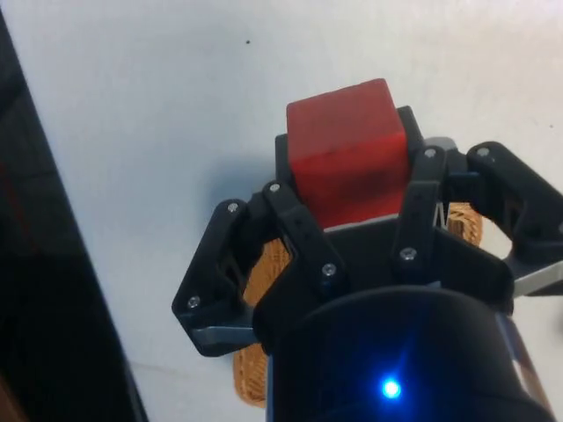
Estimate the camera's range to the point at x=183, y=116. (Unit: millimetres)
425
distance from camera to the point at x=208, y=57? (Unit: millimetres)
393
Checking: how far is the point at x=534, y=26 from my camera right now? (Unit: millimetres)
376
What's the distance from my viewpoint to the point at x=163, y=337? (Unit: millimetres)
613
